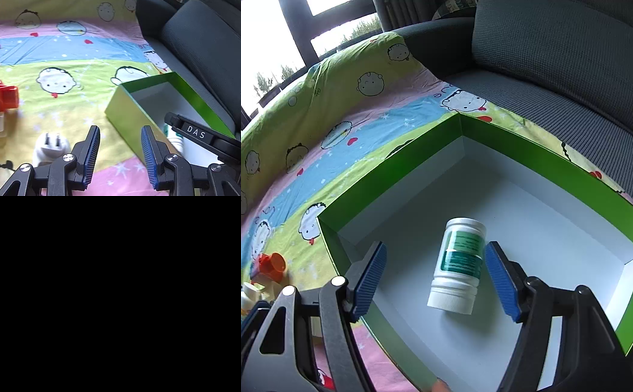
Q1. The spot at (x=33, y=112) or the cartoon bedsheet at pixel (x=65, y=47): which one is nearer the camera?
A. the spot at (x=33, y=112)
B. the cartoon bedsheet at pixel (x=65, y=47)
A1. A. the spot at (x=33, y=112)

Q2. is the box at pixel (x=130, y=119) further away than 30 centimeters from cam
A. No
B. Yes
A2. A. No

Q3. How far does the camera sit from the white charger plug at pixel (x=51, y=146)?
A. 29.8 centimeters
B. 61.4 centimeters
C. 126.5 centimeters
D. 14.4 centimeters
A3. D. 14.4 centimeters

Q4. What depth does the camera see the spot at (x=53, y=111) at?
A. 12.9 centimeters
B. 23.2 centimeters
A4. B. 23.2 centimeters

